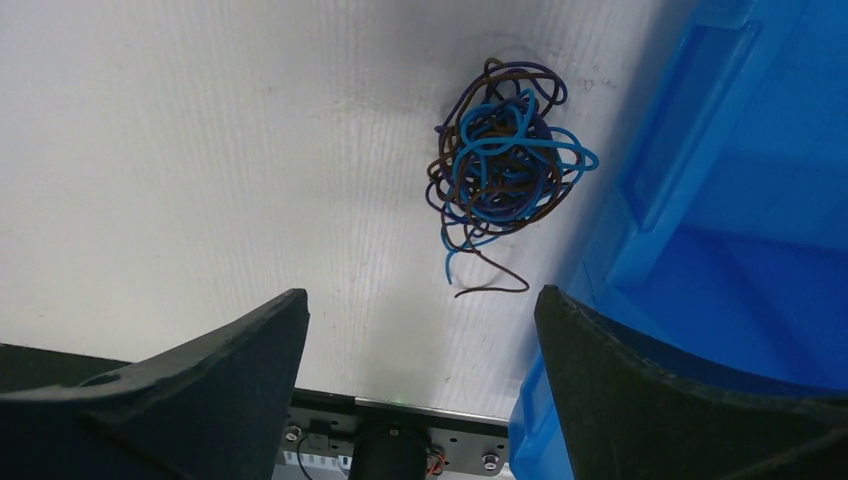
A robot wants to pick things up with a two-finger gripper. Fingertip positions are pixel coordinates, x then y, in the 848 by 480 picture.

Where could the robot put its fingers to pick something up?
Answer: [[441, 201], [594, 106]]

